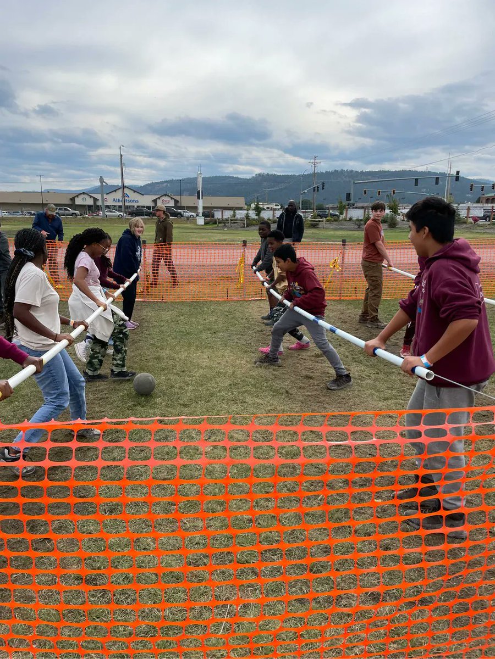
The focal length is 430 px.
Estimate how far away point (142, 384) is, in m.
5.207
